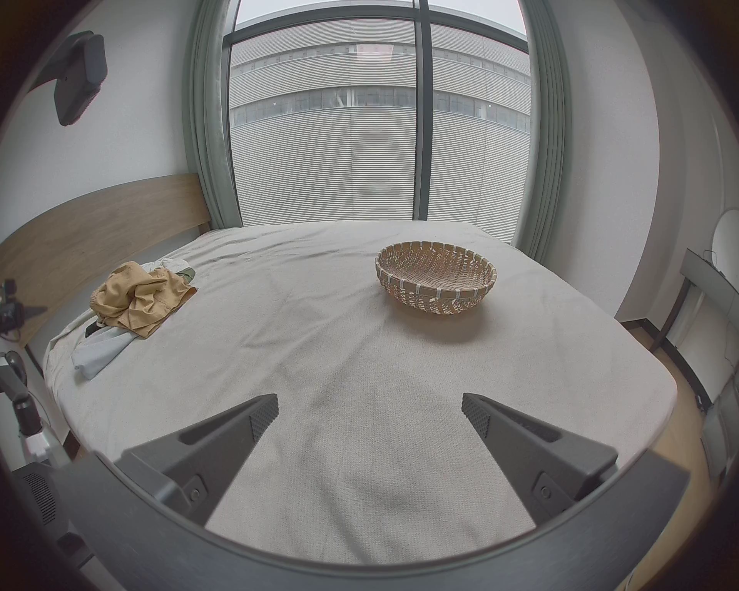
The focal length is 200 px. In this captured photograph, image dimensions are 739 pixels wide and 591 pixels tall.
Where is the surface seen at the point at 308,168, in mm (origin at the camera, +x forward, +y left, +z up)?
(1236, 426, 908)

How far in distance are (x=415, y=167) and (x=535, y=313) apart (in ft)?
4.185

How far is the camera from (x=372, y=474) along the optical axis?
0.161 metres

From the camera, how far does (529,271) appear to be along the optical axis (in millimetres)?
590

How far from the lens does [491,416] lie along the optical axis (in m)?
0.069

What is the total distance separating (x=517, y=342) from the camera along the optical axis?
12.33 inches

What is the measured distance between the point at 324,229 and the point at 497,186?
4.162 ft

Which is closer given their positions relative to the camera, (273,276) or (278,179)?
(273,276)

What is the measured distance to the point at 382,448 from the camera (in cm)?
18.6

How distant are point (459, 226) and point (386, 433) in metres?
1.272

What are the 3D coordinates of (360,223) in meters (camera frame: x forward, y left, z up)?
(1.175, 0.049, 0.443)

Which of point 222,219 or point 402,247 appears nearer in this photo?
point 402,247

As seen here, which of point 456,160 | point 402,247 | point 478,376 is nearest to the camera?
point 478,376

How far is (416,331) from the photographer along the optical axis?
351mm

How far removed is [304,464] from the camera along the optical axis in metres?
0.169

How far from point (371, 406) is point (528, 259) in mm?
885

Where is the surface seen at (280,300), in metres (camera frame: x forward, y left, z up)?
(0.454, 0.210, -0.009)

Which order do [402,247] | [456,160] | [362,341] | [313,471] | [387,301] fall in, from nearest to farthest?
1. [313,471]
2. [362,341]
3. [387,301]
4. [402,247]
5. [456,160]

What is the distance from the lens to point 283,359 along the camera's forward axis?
0.301 m

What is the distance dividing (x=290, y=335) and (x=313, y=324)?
0.160 ft

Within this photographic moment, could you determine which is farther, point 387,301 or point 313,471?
point 387,301

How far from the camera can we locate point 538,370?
25.4 centimetres

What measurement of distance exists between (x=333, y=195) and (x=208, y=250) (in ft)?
2.980
